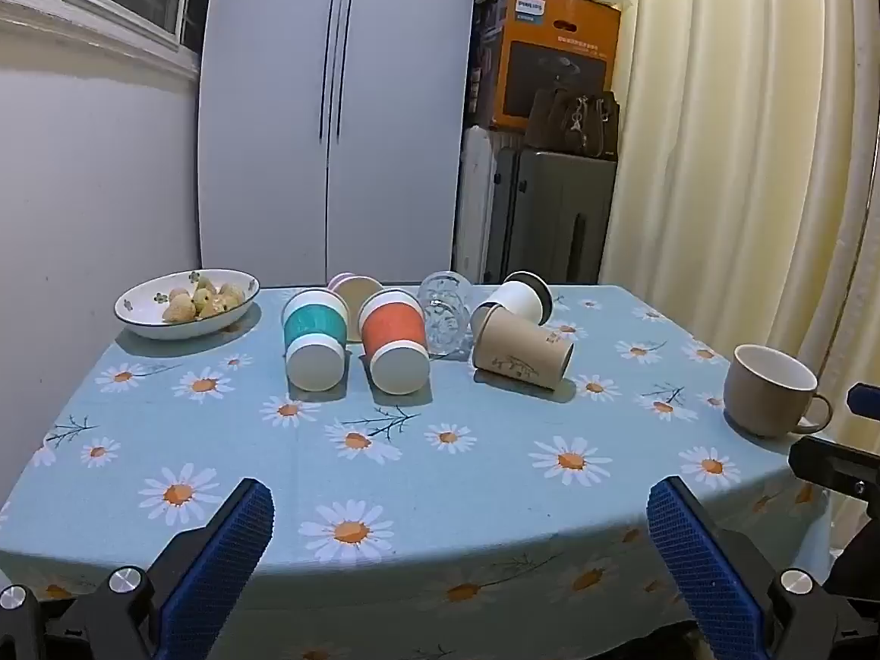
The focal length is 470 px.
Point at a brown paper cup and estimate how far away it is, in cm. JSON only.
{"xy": [513, 347], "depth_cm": 45.3}
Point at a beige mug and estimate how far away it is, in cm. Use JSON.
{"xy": [771, 388], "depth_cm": 37.8}
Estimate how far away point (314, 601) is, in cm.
25.7
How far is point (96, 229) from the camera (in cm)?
78.6
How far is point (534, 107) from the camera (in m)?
1.36
